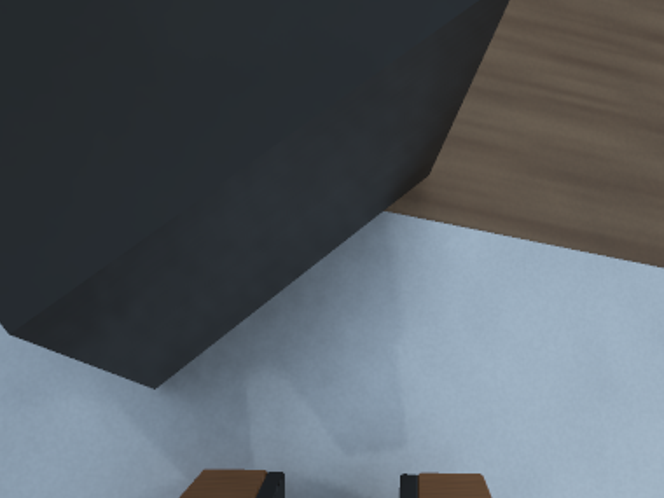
- Identify whichever of the spot at [67, 387] and the block at [158, 76] lies farther from the camera.
- the spot at [67, 387]
- Identify whichever of the spot at [341, 458] and the spot at [553, 49] lies farther from the camera.
- the spot at [553, 49]
- Identify whichever of the spot at [507, 462] and the spot at [226, 240] lies farther from the camera.
- the spot at [507, 462]
- What depth would a depth sensor at the camera report for the spot at [497, 297]?
- 0.134 m
- Can you tell how far the spot at [93, 486] is from the camera?
- 0.122 m
